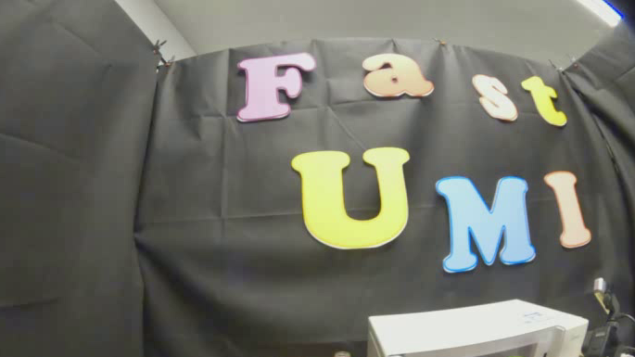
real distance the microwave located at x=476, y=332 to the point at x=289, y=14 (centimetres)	254
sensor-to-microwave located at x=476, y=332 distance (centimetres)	43
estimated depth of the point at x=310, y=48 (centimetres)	115
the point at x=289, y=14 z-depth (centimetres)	210
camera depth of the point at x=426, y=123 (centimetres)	98
